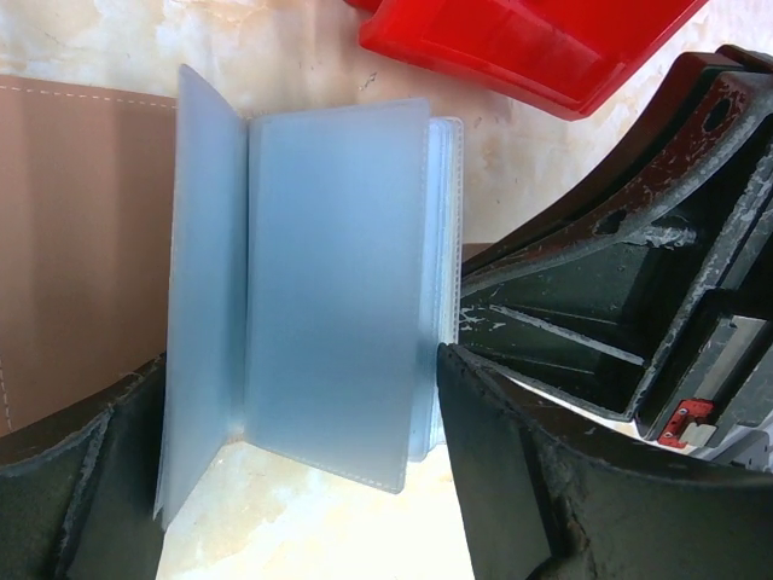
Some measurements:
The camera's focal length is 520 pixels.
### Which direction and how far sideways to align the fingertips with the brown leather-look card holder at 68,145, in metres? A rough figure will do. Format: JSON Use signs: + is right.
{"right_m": -0.06}

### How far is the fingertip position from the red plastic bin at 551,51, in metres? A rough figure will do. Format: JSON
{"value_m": 0.14}

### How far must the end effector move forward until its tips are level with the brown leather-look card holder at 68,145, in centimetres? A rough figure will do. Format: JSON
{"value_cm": 3}

